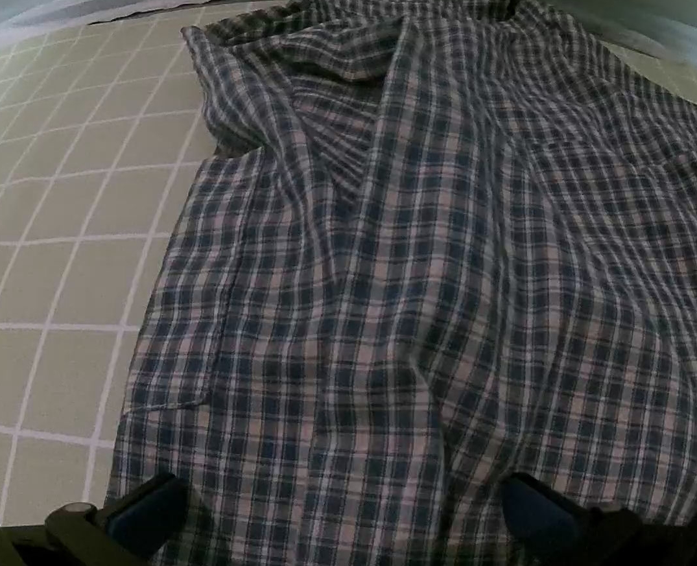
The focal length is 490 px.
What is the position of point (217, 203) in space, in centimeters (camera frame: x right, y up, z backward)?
(-5.4, 3.4, -19.6)

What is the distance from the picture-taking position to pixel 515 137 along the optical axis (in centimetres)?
23.8

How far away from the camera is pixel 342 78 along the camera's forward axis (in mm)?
244

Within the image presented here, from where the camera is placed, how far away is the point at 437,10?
308mm

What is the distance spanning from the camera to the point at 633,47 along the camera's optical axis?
339 mm

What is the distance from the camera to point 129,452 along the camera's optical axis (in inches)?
5.56

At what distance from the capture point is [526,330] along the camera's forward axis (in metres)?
0.160

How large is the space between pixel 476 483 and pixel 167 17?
0.413 meters

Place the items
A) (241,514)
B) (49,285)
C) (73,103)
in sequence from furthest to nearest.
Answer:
(73,103)
(49,285)
(241,514)

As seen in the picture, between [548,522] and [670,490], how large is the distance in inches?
2.82

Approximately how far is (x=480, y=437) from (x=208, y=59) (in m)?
0.230

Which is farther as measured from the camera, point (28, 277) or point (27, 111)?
point (27, 111)

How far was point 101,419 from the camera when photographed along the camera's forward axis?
163 mm

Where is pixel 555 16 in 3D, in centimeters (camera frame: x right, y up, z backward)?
(15.0, 20.4, -29.8)

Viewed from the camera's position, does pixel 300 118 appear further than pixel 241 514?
Yes

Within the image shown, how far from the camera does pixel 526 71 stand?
291 mm

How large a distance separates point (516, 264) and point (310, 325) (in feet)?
0.263
